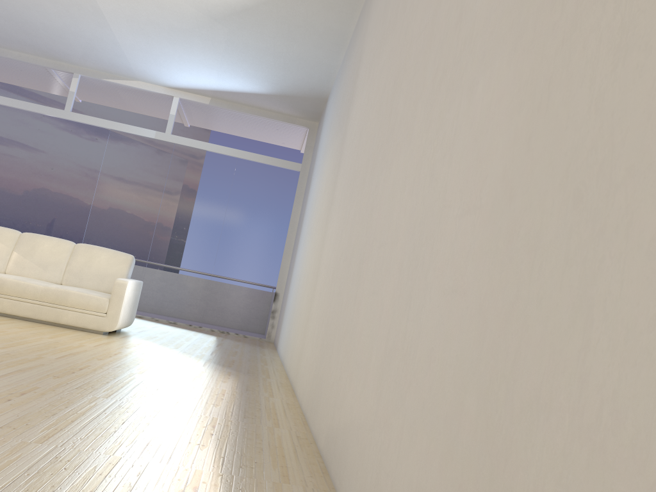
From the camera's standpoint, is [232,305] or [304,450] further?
[232,305]

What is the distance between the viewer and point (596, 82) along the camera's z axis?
2.90 ft

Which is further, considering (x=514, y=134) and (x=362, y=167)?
(x=362, y=167)

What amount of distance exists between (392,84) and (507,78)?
5.19ft

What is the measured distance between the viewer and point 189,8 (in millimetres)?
6216

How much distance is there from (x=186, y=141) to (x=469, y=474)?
8.50 metres

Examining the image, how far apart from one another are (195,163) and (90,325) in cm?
401

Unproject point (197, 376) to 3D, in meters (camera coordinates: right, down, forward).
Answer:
(-0.95, 0.95, 4.16)

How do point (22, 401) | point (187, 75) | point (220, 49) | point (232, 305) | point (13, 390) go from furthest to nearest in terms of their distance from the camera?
point (232, 305) → point (187, 75) → point (220, 49) → point (13, 390) → point (22, 401)

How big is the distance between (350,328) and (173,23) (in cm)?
541

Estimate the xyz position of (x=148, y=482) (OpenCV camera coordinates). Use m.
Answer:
(-0.58, 0.77, 1.84)

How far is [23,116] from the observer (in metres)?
12.8

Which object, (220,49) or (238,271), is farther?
(238,271)

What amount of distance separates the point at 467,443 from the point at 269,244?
7.98m

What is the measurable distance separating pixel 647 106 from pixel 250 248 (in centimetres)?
833

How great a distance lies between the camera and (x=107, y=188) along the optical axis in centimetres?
871

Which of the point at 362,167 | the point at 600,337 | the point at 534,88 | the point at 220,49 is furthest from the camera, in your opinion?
the point at 220,49

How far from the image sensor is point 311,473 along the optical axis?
2.30 meters

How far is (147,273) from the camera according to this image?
868cm

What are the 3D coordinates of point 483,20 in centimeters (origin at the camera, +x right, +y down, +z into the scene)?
(42, -61, 153)

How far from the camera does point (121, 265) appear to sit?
6.18 m

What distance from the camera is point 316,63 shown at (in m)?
6.96

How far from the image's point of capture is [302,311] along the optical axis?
201 inches
